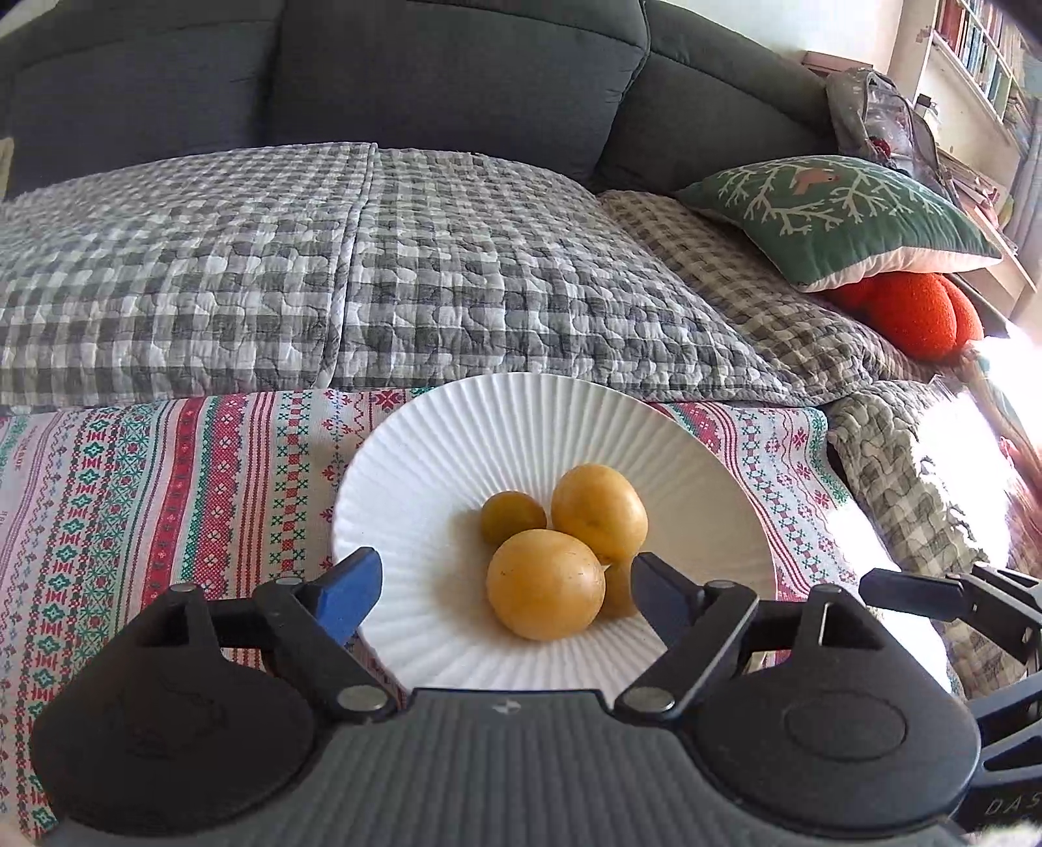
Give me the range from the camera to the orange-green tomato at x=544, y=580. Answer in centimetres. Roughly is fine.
19 cm
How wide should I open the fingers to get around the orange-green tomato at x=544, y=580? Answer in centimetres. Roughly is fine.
5 cm
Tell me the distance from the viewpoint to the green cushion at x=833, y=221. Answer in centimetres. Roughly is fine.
40 cm
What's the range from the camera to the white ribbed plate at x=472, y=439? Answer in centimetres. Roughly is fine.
26 cm
